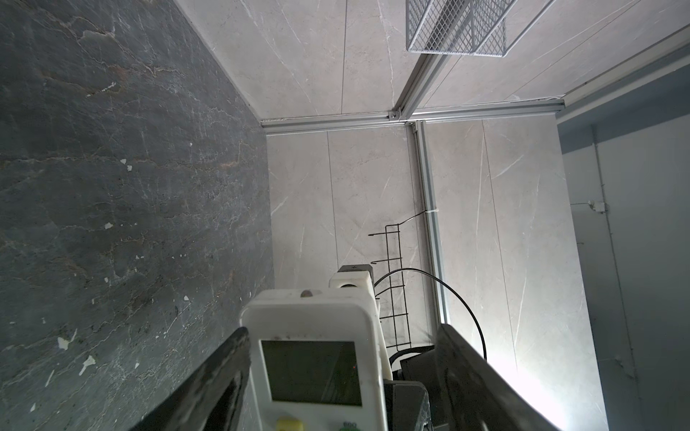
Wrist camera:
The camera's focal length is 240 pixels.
nearer item, the point at (174, 21) vs the point at (349, 254) ... the point at (174, 21)
nearer item, the point at (185, 33) vs the point at (463, 383) ... the point at (463, 383)
nearer item, the point at (302, 131) vs the point at (272, 333) ... the point at (272, 333)
est. distance the point at (174, 21) to the point at (302, 131) ... 46.6 centimeters
range to the point at (404, 274) ... 73.8 centimeters
